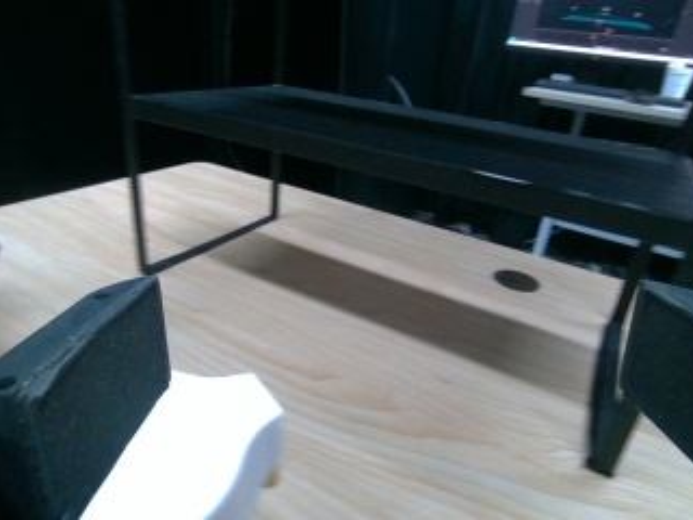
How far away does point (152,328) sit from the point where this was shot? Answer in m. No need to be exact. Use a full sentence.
From where the picture was taken, point (152,328) is about 0.09 meters away.
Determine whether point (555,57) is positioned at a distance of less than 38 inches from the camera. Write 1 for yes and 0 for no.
0
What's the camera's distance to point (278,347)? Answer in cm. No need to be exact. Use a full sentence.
The z-distance from the camera to point (278,347) is 29 centimeters.
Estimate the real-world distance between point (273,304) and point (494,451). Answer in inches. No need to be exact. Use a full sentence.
A string stretched from point (273,304) to point (494,451) would measure 7 inches.
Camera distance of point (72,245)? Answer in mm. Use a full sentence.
Measured from the camera, point (72,245) is 390 millimeters away.
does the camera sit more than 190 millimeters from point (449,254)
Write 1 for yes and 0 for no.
1
